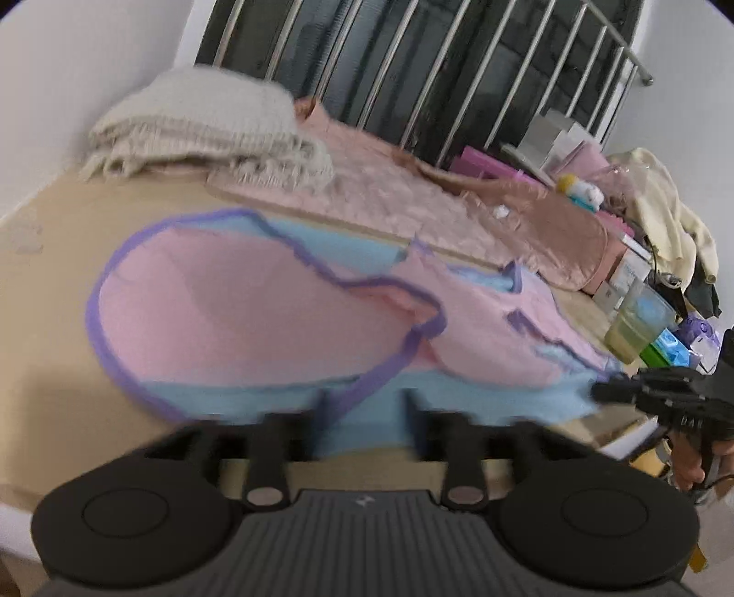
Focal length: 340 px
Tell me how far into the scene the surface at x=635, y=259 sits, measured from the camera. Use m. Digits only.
0.536

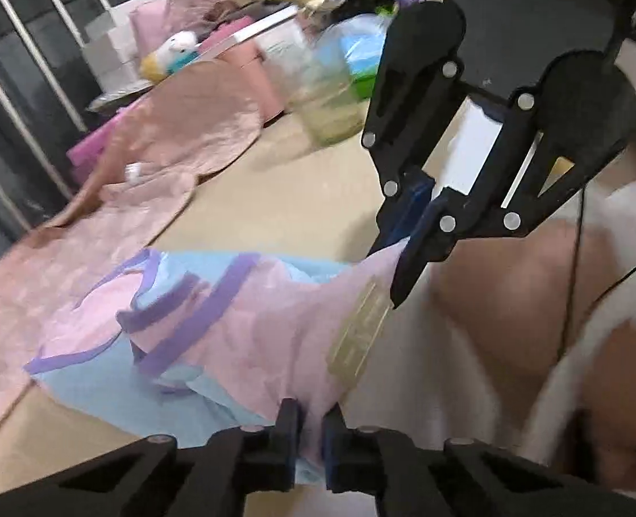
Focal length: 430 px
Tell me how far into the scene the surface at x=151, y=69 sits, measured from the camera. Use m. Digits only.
0.671

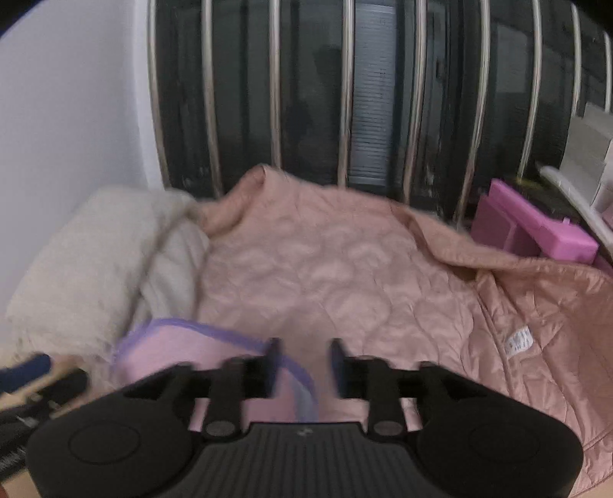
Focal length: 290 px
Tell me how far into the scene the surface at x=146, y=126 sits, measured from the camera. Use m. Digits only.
0.582

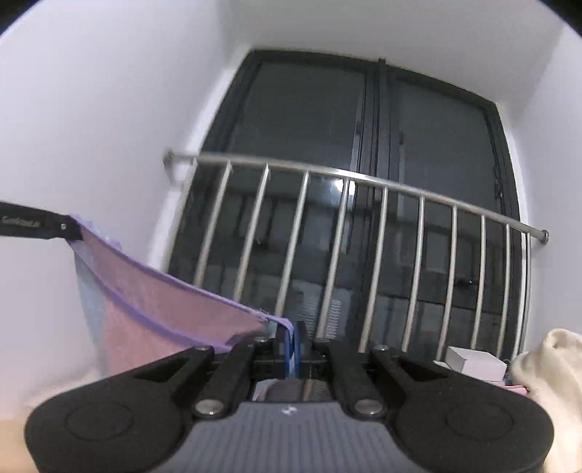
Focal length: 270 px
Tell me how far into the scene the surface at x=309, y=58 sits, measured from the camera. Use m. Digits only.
1.139

